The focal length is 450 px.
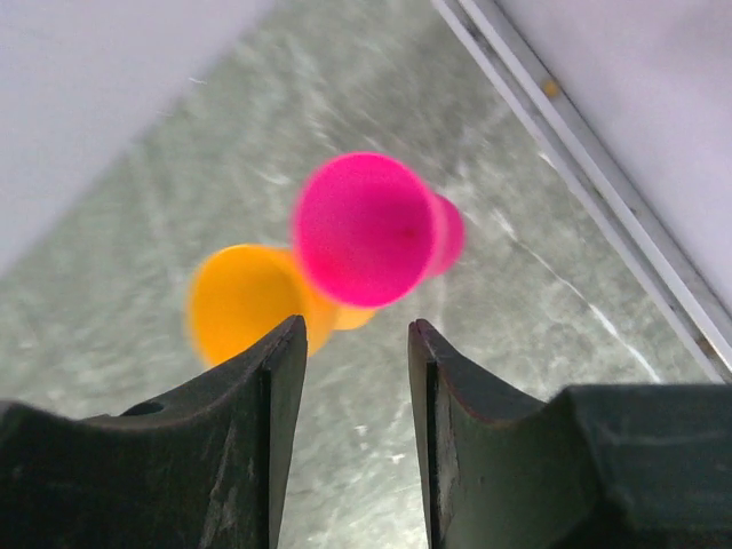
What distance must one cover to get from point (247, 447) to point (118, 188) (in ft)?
1.66

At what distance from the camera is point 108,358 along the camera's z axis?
1.681 feet

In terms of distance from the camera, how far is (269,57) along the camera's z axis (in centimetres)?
43.3

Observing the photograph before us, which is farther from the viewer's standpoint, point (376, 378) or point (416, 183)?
point (376, 378)

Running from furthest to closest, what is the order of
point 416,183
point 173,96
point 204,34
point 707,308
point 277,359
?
point 173,96 > point 204,34 > point 707,308 > point 416,183 > point 277,359

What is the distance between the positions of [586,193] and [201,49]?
1.231 feet

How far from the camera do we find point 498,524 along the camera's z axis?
5.6 cm

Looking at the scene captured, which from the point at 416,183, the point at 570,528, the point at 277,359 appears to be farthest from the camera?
the point at 416,183

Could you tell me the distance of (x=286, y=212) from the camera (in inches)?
17.19

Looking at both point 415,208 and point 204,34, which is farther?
point 204,34

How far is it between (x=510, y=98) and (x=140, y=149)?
1.258ft

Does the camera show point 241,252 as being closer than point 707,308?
Yes

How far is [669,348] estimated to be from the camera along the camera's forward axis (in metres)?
0.35

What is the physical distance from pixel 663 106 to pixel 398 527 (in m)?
0.43

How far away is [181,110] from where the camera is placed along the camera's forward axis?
0.47 meters

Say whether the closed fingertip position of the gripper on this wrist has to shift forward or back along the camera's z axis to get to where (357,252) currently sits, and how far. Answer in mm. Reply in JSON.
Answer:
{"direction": "forward", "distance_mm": 98}

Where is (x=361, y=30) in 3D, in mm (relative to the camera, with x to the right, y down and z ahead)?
(-11, -218, 405)

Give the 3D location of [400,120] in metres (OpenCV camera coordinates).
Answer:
(0.023, -0.134, 0.399)

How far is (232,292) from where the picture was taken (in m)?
0.28

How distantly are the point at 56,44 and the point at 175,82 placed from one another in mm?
121

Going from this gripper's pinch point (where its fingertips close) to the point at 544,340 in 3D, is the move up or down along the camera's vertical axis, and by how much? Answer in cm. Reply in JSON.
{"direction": "down", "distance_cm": 4.1}

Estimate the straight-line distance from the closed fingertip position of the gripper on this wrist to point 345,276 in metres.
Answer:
0.10

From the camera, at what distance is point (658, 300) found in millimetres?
348

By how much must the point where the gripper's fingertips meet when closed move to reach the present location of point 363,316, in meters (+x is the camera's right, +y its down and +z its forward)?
(-0.008, 0.025, 0.268)

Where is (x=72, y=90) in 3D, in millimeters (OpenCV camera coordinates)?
(-260, -155, 383)

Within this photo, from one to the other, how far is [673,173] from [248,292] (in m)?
0.34

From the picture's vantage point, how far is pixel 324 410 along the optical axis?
437mm
